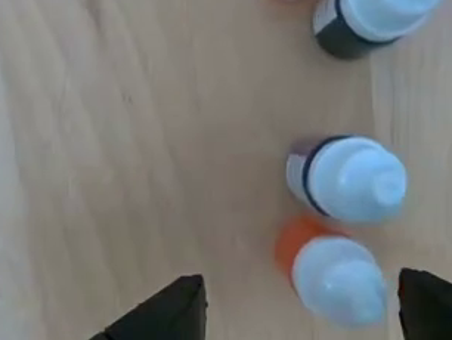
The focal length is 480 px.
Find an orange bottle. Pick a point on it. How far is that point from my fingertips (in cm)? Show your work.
Where the fingertips would meet: at (299, 284), depth ≈ 11.0 cm
Orange bottle: at (336, 277), depth ≈ 9.2 cm
Forward = object depth - fingertip depth = 9.2 - 11.0 = -1.8 cm
Right of the fingertips ≈ 0.5 cm
Down from the fingertips ≈ -0.4 cm
Total distance = √(forward² + right² + down²) = √((-1.8)² + 0.5² + (-0.4)²) = 1.9 cm
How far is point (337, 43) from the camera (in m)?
0.115
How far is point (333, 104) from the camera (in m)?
0.128
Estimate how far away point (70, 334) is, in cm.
12.6
